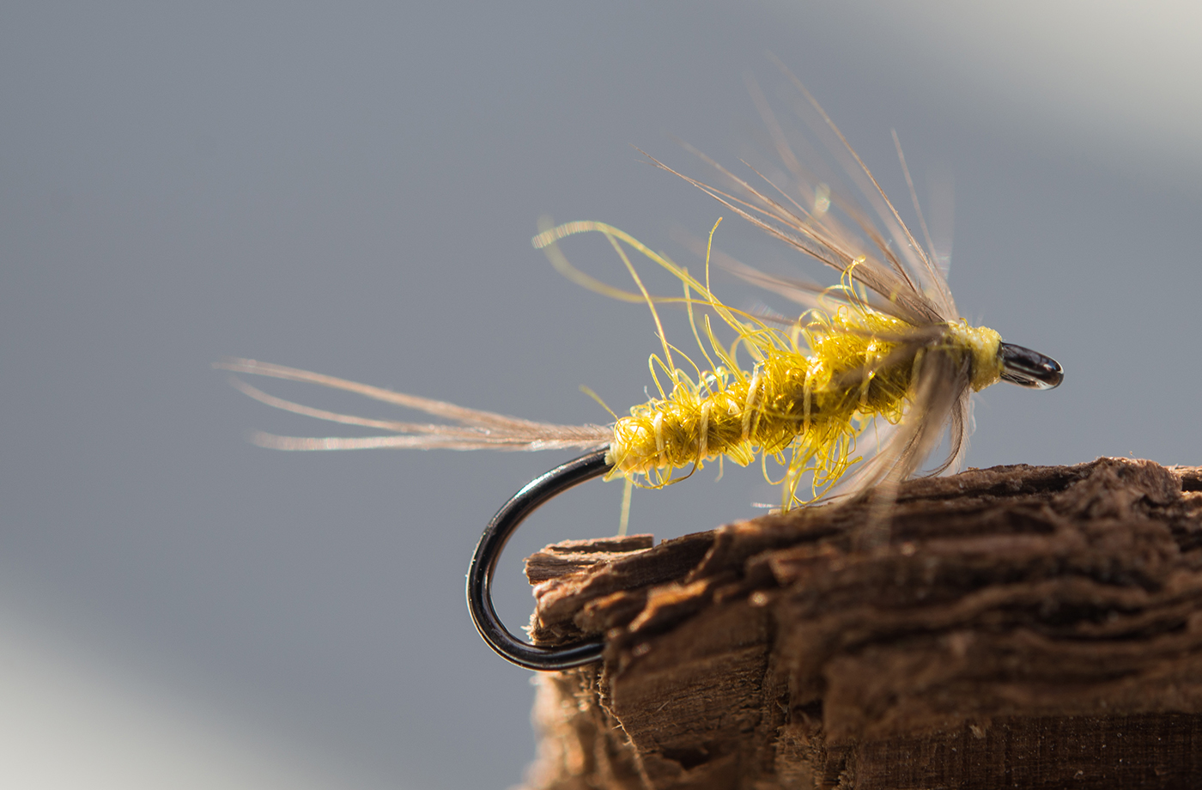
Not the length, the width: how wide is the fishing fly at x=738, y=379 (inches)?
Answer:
0.4 in
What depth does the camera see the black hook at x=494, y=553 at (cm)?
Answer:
2.4 cm
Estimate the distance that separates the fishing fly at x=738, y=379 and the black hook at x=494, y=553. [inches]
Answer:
0.3 in
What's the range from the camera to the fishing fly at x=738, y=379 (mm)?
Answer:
22 mm
